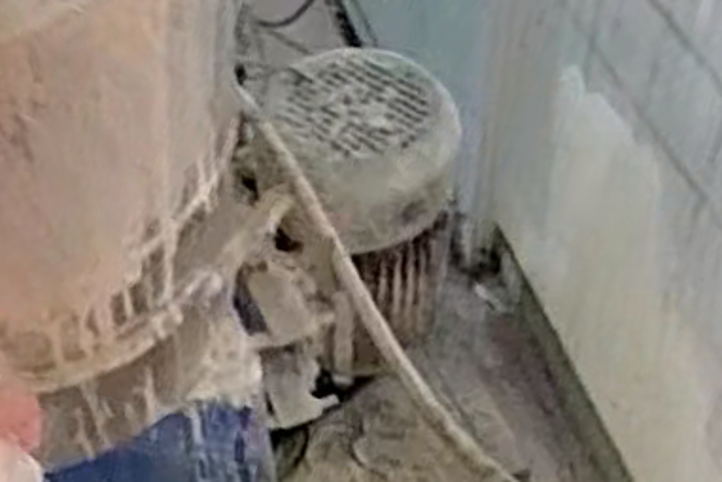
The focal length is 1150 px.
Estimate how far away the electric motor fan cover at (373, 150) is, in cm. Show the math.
Endpoints: (305, 55), (417, 236)
Physical span ≈ 20.0 cm
Apparent span = √((417 − 305)² + (236 − 55)²) = 213 px
Distance from the camera = focal length × physical span ÷ apparent span = 1150 × 20.0 ÷ 213 = 108.0 cm
